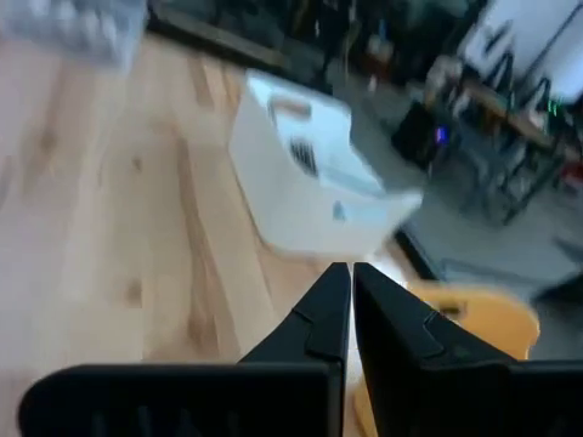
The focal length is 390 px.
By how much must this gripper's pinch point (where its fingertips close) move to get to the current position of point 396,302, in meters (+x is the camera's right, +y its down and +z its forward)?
(0.002, -0.001, -0.031)

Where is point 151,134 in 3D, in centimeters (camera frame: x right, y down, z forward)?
(-13.5, -8.2, 39.4)

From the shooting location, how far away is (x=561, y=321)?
2.428m

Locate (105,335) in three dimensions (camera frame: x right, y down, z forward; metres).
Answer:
(-0.098, 0.062, 0.217)

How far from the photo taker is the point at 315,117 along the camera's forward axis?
1.548 feet

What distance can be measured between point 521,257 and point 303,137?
308.1cm

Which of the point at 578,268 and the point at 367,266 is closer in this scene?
the point at 367,266

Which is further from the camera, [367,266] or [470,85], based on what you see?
[470,85]

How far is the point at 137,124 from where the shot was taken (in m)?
0.397

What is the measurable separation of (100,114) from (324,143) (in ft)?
0.805

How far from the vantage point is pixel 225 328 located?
0.254 metres

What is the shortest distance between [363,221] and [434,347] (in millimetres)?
277

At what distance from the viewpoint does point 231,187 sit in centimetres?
38.4

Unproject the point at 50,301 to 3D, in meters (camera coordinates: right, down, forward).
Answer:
(-0.128, 0.044, 0.219)

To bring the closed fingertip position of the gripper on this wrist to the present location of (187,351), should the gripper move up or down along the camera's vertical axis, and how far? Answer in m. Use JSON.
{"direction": "down", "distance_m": 0.058}

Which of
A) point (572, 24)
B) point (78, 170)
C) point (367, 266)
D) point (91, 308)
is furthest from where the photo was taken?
point (572, 24)

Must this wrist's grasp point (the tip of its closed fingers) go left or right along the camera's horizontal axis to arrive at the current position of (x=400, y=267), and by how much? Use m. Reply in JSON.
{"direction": "right", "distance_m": 0.094}

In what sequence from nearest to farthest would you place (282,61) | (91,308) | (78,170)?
(91,308) → (78,170) → (282,61)

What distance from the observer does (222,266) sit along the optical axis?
296 millimetres

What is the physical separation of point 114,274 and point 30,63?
0.277m

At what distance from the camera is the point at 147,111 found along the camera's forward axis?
0.427 m

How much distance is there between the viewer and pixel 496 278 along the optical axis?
2472 mm

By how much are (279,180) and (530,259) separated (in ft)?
10.888

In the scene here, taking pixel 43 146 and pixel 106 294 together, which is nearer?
pixel 106 294

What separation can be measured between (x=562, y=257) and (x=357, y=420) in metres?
3.953

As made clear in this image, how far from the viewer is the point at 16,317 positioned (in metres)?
0.206

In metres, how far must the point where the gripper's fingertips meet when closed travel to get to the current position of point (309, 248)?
0.232
